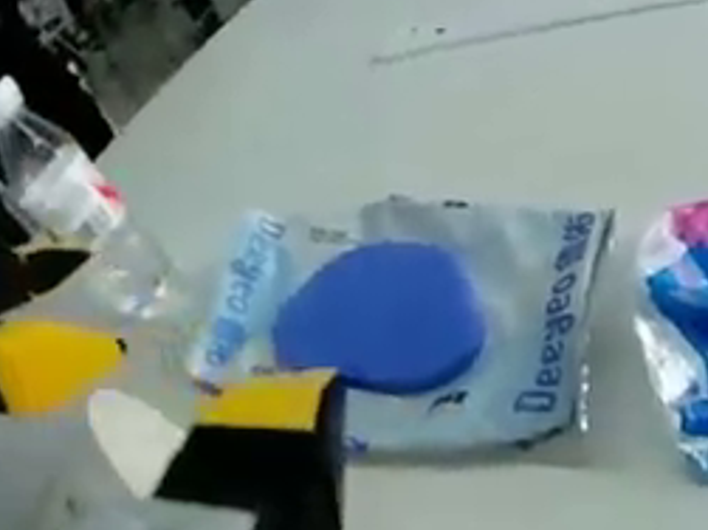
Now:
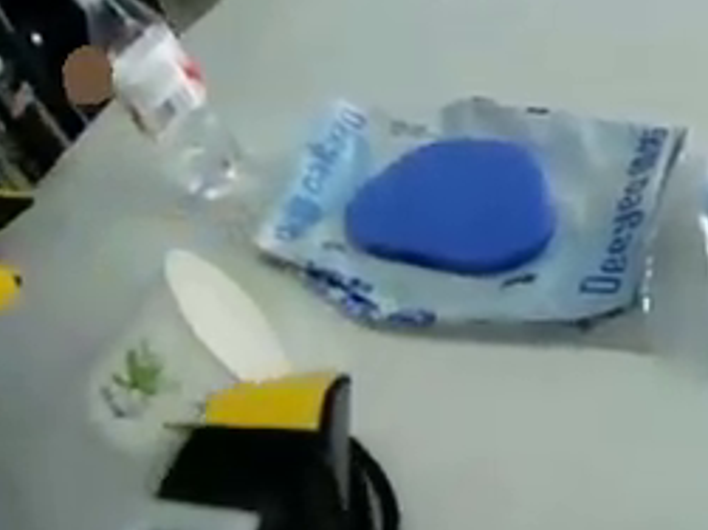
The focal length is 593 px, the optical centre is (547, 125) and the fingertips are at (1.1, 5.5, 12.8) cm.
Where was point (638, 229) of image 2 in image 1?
[570, 335]
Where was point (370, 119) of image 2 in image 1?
[289, 228]
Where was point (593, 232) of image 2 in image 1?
[525, 339]
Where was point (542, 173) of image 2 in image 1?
[468, 275]
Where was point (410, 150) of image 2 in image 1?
[331, 259]
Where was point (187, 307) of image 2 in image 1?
[114, 452]
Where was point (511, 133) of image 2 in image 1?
[433, 234]
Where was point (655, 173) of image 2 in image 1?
[584, 266]
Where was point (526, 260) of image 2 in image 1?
[455, 376]
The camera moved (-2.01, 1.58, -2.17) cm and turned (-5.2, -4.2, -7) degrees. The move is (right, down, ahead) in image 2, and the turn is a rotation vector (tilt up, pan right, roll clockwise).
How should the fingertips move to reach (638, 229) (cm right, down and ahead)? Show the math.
Same point in image 1: (570, 335)
Lens distortion: too large to triangulate
Estimated depth ≈ 22.2 cm
Right of the camera = (x - centre x) · depth / focal length = (638 - 547) · 22.2 / 593 = 3.4 cm
Down from the camera = (y - centre y) · depth / focal length = (229 - 125) · 22.2 / 593 = 3.9 cm
Offset = (right, down, depth) - fingertips = (3.4, 3.9, 22.2) - (1.1, 5.5, 12.8) = (2.3, -1.6, 9.4) cm
If I closed now, would that point be between the fingertips? no
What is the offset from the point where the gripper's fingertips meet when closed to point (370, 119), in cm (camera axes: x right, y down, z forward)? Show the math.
Same point in image 1: (289, 228)
Lens distortion: too large to triangulate
Estimated depth ≈ 33.9 cm
Right of the camera ≈ -10.4 cm
Down from the camera ≈ -0.3 cm
Offset = (right, down, depth) - fingertips = (-10.4, -0.3, 33.9) - (1.1, 5.5, 12.8) = (-11.5, -5.8, 21.1) cm
If I closed now, would that point be between the fingertips? no
